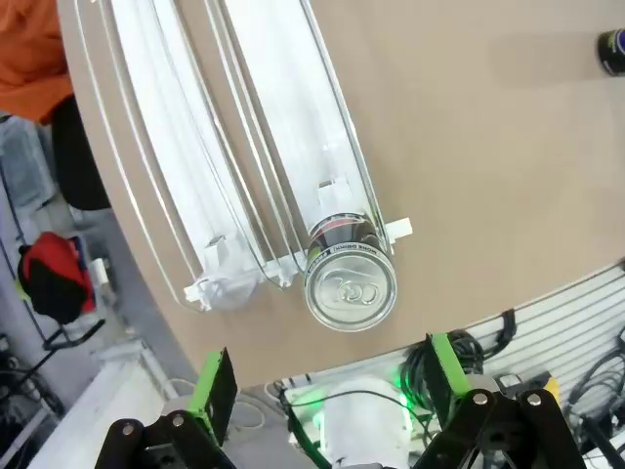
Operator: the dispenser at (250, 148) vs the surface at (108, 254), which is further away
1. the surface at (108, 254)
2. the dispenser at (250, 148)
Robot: 1
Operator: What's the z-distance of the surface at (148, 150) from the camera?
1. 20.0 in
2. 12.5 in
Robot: 2
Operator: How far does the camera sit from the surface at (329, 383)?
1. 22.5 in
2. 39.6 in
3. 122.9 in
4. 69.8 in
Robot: 1
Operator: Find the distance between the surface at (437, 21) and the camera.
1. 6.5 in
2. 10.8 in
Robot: 2
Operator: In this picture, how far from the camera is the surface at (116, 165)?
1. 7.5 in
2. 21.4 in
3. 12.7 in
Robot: 3
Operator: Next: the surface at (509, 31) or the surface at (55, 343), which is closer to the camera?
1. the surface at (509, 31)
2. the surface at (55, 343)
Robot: 1
